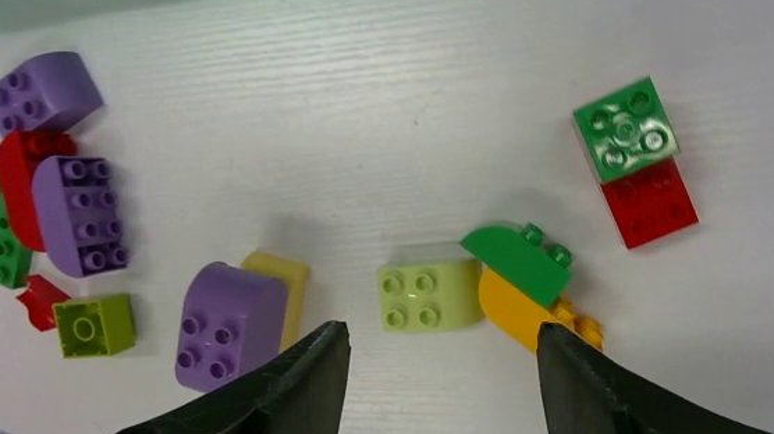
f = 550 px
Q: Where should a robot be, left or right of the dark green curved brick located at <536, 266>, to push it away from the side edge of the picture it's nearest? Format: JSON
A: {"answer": "right"}
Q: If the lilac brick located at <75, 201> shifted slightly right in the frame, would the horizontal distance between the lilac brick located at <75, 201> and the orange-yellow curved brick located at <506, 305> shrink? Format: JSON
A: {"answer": "yes"}
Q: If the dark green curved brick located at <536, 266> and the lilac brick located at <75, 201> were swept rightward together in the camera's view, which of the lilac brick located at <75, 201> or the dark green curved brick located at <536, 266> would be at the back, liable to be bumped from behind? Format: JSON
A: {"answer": "the lilac brick"}
